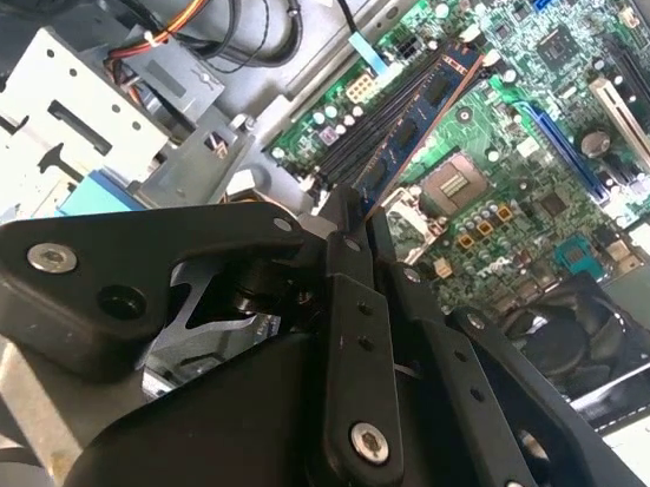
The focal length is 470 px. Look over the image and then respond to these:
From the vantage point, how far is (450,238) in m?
0.379

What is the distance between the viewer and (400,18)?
0.304m

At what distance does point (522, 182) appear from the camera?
35.1 cm

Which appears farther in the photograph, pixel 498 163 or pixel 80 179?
pixel 498 163

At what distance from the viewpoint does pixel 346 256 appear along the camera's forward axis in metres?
0.113

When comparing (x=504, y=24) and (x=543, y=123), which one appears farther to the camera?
(x=543, y=123)

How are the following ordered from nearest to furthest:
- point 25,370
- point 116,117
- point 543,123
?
point 25,370, point 116,117, point 543,123

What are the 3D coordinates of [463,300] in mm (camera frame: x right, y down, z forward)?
(122, 50, 410)

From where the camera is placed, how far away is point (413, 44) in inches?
11.52

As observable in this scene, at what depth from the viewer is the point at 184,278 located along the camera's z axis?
89 millimetres

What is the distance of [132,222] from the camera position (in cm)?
8.7

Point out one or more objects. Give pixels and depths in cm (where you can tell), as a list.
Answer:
- ram (422, 122)
- fan (584, 337): 29.8 cm

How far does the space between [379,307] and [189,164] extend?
19.9 centimetres

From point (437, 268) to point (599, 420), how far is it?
15.6 cm

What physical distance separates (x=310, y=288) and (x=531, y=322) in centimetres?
28.3

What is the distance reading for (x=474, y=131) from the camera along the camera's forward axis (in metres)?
0.333

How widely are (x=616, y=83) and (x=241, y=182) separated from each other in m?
0.264

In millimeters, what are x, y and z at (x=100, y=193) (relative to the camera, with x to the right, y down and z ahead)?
(-97, -22, 203)
